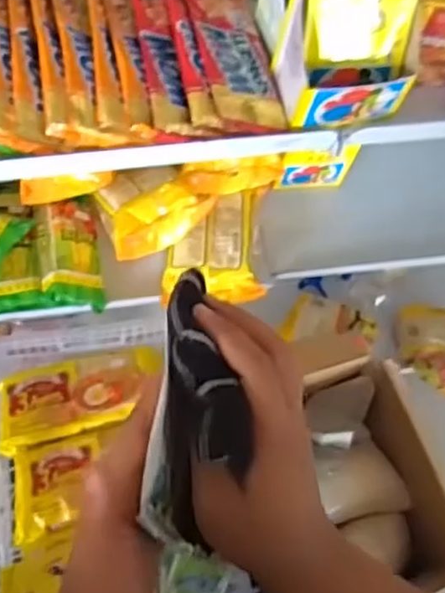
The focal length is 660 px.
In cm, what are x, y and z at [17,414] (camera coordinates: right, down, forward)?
(-28.1, 16.0, 89.5)

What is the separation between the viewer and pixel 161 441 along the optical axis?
13.06 inches

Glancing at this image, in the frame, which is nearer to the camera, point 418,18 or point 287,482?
point 287,482

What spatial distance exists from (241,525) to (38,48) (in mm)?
482

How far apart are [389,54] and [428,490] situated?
0.507m

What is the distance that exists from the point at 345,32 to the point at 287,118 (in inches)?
3.77

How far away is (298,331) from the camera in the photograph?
135.0 cm

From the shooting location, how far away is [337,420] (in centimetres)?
89.0

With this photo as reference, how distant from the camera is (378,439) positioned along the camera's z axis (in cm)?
90.9

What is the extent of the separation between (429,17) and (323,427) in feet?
1.698

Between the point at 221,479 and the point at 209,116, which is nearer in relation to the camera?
the point at 221,479

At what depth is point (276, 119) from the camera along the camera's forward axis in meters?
0.649

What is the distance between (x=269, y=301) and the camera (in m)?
1.464

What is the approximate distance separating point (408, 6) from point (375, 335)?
86.2cm

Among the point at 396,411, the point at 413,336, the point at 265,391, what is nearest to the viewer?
the point at 265,391

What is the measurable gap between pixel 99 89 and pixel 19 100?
0.075m

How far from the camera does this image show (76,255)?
89.7cm

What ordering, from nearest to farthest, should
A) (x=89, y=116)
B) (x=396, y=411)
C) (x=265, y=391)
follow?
(x=265, y=391) → (x=89, y=116) → (x=396, y=411)

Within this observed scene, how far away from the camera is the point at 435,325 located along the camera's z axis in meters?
1.375

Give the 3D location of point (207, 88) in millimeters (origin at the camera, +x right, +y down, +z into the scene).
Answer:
(-15, -202, 630)

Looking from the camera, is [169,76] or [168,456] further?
[169,76]

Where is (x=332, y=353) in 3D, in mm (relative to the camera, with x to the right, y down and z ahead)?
(176, 91, 1099)

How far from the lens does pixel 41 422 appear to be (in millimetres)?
907
